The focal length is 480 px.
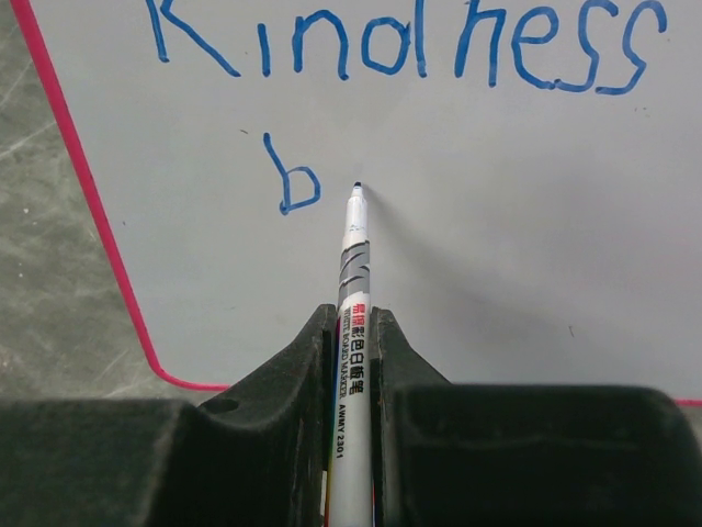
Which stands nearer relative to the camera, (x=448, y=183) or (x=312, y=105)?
(x=312, y=105)

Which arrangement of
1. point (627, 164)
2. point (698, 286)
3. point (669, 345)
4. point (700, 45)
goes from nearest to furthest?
point (700, 45)
point (627, 164)
point (698, 286)
point (669, 345)

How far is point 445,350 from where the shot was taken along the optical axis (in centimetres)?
26.7

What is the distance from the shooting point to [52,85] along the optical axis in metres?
0.172

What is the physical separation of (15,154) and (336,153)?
0.910 feet

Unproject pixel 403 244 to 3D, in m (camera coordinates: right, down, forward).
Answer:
(0.024, -0.009, 0.217)

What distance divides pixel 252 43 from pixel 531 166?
0.114 m

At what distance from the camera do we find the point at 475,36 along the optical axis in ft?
0.510

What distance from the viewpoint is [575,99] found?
0.168 m

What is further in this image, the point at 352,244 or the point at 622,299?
the point at 622,299

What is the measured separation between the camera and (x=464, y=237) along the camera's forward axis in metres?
0.213

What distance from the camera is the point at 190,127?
0.182 meters

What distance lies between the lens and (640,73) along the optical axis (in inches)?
6.30

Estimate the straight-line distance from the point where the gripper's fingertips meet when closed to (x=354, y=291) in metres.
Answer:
0.012

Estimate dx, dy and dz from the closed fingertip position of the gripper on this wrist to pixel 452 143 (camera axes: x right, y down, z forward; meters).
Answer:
(0.037, -0.064, 0.032)

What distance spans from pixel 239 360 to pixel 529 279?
165mm

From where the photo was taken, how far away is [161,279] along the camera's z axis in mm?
236

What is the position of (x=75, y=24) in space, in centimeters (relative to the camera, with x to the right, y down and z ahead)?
(-9.0, -7.8, 15.8)

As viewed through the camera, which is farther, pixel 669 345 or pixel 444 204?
pixel 669 345

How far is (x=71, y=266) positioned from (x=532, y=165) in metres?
0.301

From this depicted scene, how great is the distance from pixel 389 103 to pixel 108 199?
0.410 ft

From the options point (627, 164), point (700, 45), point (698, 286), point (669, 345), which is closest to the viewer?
point (700, 45)

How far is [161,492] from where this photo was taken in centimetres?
3.1

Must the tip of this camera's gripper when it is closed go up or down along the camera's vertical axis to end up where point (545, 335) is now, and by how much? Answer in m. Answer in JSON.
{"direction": "down", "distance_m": 0.022}

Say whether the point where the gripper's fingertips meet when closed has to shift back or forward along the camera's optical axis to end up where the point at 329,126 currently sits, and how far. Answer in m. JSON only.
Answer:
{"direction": "forward", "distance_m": 0.030}

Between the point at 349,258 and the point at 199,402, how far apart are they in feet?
0.699

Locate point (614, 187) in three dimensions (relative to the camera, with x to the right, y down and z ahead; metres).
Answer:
(0.111, -0.032, 0.192)
